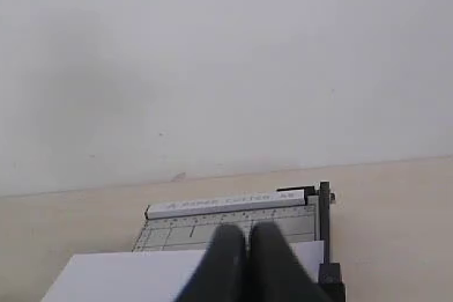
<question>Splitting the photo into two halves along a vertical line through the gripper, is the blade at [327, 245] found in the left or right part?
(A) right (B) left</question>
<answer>A</answer>
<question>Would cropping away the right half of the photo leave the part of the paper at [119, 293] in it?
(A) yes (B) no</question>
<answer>A</answer>
